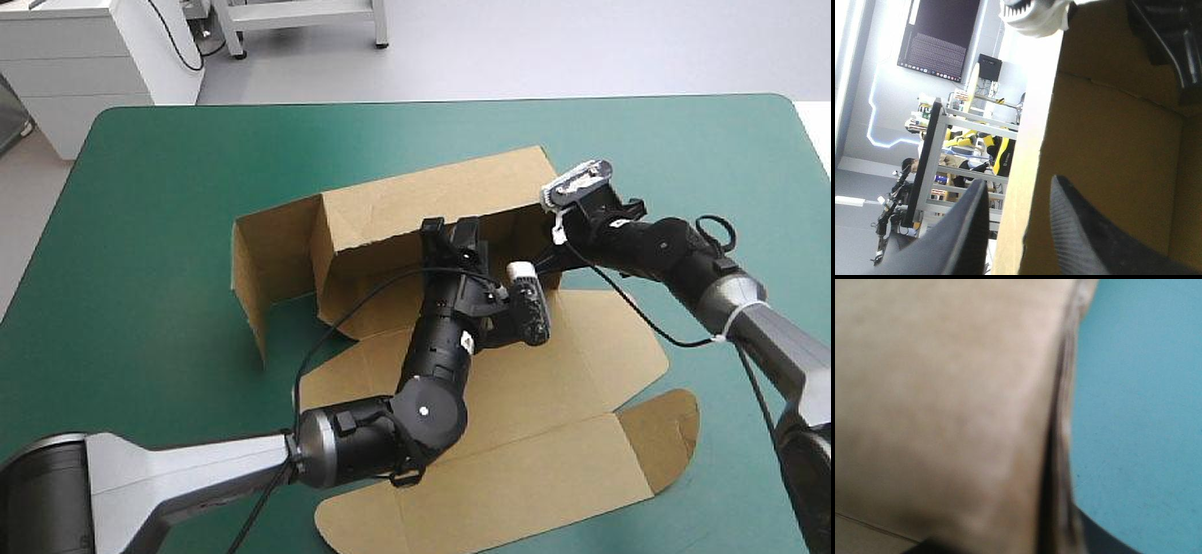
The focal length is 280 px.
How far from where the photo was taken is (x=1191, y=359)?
0.27m

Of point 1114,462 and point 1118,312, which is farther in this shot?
point 1118,312

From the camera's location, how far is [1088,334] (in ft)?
0.90

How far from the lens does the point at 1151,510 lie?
0.20 m

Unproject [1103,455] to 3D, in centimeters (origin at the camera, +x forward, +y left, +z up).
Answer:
(22.0, -6.6, -4.1)

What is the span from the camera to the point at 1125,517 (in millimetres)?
200

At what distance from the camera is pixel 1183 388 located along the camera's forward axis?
0.826 feet

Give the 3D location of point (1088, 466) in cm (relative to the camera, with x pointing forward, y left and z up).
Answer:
(21.5, -5.4, -4.8)

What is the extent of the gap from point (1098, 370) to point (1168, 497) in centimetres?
11.5

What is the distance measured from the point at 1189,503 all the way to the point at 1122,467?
51 millimetres

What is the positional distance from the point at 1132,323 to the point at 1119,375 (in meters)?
0.07

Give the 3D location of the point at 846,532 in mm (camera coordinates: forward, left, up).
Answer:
(186, 112, -84)

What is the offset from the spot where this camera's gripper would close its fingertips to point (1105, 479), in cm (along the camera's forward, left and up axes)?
(8.9, -6.4, -2.5)

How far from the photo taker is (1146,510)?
20.4 centimetres

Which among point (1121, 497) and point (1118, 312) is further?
point (1118, 312)

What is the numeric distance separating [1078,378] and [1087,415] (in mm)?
36

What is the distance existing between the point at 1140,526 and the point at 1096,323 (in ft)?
0.60

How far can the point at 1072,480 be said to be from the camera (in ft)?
0.69

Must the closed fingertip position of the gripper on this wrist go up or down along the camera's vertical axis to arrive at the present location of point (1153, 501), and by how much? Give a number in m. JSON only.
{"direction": "down", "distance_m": 0.039}

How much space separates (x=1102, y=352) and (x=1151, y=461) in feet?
0.35

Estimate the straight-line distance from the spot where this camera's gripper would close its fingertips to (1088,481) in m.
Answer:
0.10

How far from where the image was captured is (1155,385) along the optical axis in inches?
9.92

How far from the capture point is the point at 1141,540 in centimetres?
19.4
